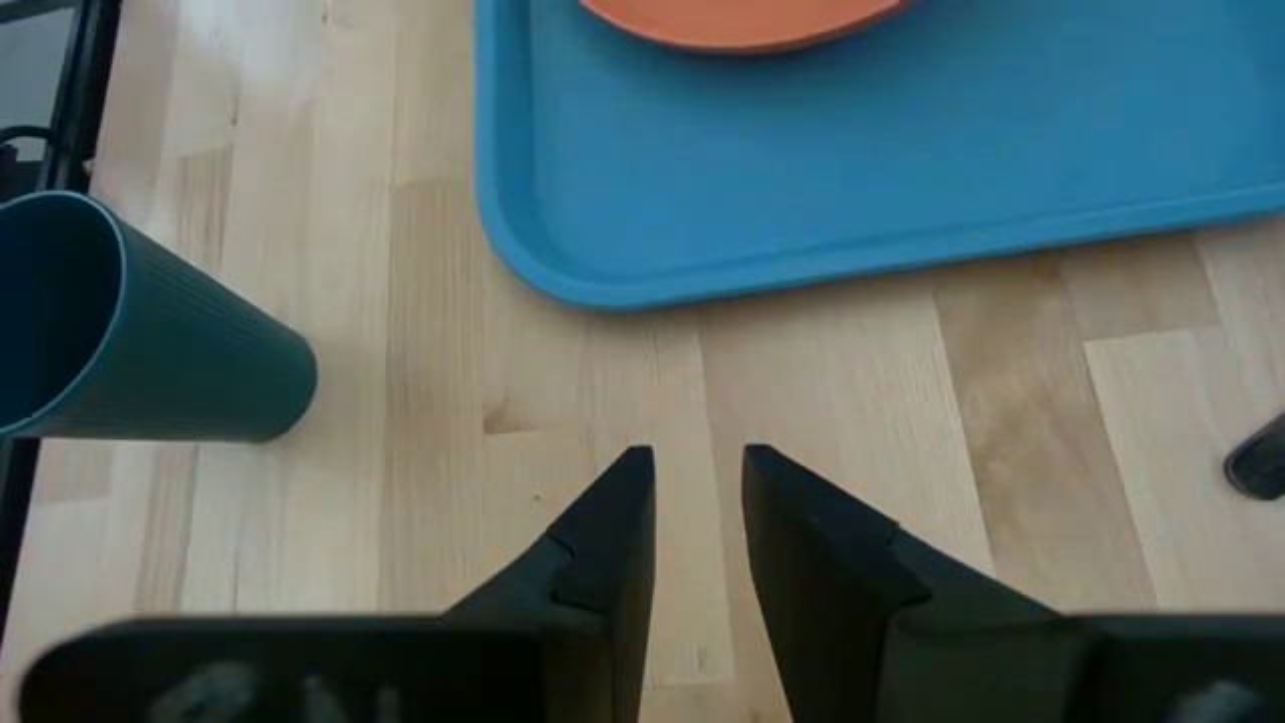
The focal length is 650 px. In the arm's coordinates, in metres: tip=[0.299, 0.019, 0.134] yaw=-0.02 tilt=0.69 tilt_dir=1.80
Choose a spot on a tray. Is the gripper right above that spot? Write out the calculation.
Tray: at (844, 183)
Where the gripper would land: (749, 526)
Offset right in the image ≈ 0.046 m
Offset up in the image ≈ 0.136 m
Image right, in the arm's axes = (cos(yaw), sin(yaw)) = (cos(-0.02), sin(-0.02)) = (1.000, -0.020)
Image up, in the arm's axes = (-sin(yaw), cos(yaw)) = (0.020, 1.000)
Move = offset right · image right + offset up · image up = 0.046 · (1.000, -0.020) + 0.136 · (0.020, 1.000) = (0.049, 0.135) m
New position = tip + move = (0.299, 0.019) + (0.049, 0.135) = (0.348, 0.154) m
Length of the move = √(0.049² + 0.135²) = 0.144 m
Lined up (within 0.02 m)? 0.144 ≥ 0.02, so no
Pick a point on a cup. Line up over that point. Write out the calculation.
Cup: at (141, 324)
Where the gripper would land: (749, 526)
Offset right in the image ≈ -0.179 m
Offset up in the image ≈ 0.056 m
Image right, in the arm's axes = (cos(yaw), sin(yaw)) = (cos(-0.02), sin(-0.02)) = (1.000, -0.020)
Image up, in the arm's axes = (-sin(yaw), cos(yaw)) = (0.020, 1.000)
Move = offset right · image right + offset up · image up = -0.179 · (1.000, -0.020) + 0.056 · (0.020, 1.000) = (-0.178, 0.060) m
New position = tip + move = (0.299, 0.019) + (-0.178, 0.060) = (0.121, 0.079) m
Length of the move = √((-0.178)² + 0.060²) = 0.188 m
Already lined up (within 0.02 m)? 0.188 ≥ 0.02, so no
